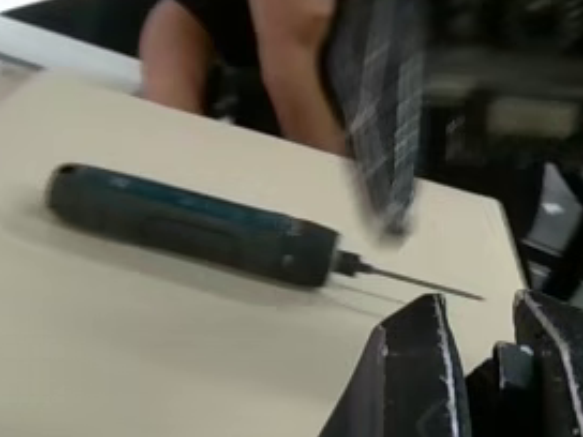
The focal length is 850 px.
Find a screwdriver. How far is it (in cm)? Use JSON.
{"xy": [189, 223], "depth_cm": 47.0}
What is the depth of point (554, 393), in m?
0.07
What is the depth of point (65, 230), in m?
0.48
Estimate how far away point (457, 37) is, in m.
0.17
